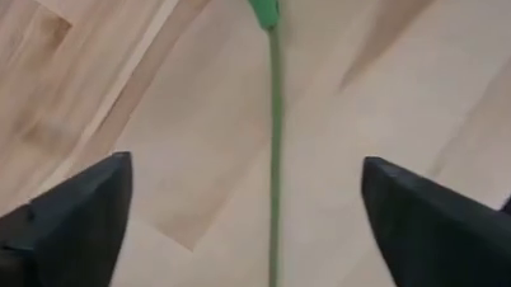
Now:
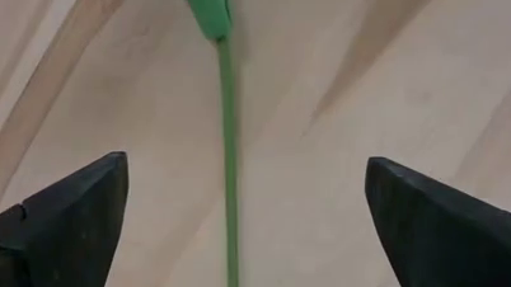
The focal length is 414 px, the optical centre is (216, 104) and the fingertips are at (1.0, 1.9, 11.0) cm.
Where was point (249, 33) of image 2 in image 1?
[294, 25]
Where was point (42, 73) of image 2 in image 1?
[153, 49]
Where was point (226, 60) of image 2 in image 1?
[275, 43]
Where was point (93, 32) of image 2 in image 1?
[187, 23]
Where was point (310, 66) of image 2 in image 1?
[336, 51]
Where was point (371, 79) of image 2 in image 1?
[382, 64]
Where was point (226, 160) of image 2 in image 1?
[273, 122]
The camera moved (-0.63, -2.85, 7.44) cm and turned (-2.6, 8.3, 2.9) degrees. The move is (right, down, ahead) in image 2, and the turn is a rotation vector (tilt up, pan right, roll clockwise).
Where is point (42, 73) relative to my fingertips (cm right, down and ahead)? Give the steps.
Same point in image 1: (153, 49)
Lens distortion: small
Without the rotation = (153, 49) rotated by (2.6, -8.3, -2.9) degrees = (86, 32)
Shift in x = 86 - 42 = 44 px
Pixels from centre = 86 - 216 = -130 px
Depth = (focal length * move right - pixels from centre * move ahead) / shift = (414 * (-0.63) - (-130) * 7.44) / 44 = (-260.82 - (-967.2)) / 44 = 706.38 / 44 = 16.1 cm
Right of the camera = (x - centre x) * depth / focal length = (42 - 216) * 16.1 / 414 = -6.8 cm
Down from the camera = (y - centre y) * depth / focal length = (73 - 104) * 16.1 / 414 = -1.2 cm
From the fingertips = (right, down, depth) - fingertips = (-6.8, -1.2, 16.1) - (1.0, 1.9, 11.0) = (-7.8, -3.1, 5.1) cm
Between the fingers? no
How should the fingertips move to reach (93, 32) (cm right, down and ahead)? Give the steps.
Same point in image 1: (187, 23)
Lens distortion: small
Without the rotation = (187, 23) rotated by (2.6, -8.3, -2.9) degrees = (120, 4)
Shift in y = 4 - 32 = -28 px
Pixels from centre = 4 - 104 = -100 px
Depth = (focal length * move down - pixels from centre * move ahead) / shift = (414 * (-2.85) - (-100) * 7.44) / (-28) = (-1179.9 - (-744)) / (-28) = -435.9 / (-28) = 15.6 cm
Right of the camera = (x - centre x) * depth / focal length = (93 - 216) * 15.6 / 414 = -4.6 cm
Down from the camera = (y - centre y) * depth / focal length = (32 - 104) * 15.6 / 414 = -2.7 cm
From the fingertips = (right, down, depth) - fingertips = (-4.6, -2.7, 15.6) - (1.0, 1.9, 11.0) = (-5.6, -4.6, 4.6) cm
Between the fingers? no
